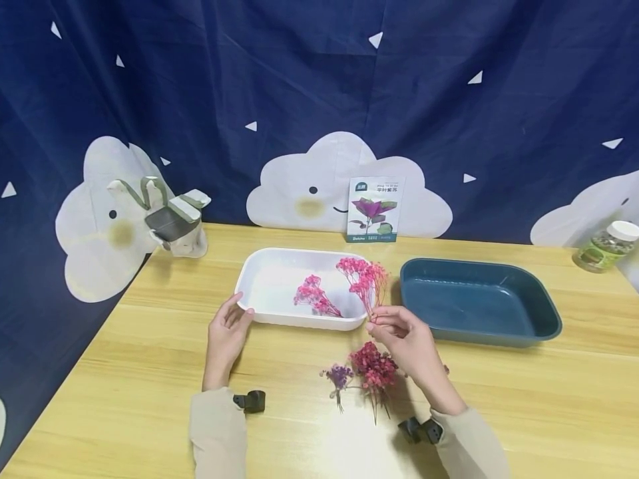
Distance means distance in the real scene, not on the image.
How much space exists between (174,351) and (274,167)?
0.433 m

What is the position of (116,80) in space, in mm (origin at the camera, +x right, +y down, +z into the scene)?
(-384, -334, 572)

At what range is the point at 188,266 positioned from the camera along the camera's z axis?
0.663 metres

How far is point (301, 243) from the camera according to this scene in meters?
0.722

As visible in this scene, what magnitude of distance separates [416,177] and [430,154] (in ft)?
0.192

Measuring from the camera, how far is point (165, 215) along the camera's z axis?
0.587m

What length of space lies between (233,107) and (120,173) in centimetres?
25.5

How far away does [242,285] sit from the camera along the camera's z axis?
57.6cm

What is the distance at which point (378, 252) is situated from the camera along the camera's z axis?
0.710 meters

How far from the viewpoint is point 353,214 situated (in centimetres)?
69.4

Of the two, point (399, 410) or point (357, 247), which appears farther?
point (357, 247)

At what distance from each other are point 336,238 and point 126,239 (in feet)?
1.464

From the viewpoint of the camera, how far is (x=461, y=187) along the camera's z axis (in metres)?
0.653

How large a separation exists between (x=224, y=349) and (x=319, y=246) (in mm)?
333

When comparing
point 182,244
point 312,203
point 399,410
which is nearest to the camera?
point 399,410

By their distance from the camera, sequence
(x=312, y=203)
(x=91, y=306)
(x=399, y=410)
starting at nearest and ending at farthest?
1. (x=399, y=410)
2. (x=91, y=306)
3. (x=312, y=203)

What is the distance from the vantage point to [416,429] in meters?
0.382

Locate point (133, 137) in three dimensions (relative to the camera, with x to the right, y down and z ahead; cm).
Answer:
(-40.0, -24.3, 65.1)

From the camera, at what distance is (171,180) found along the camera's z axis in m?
0.697

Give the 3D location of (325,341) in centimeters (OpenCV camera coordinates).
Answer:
(0.9, 20.0, 54.9)

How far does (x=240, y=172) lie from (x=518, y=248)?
2.107ft

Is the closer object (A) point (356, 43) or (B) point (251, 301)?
(A) point (356, 43)

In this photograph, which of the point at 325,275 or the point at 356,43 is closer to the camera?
the point at 356,43
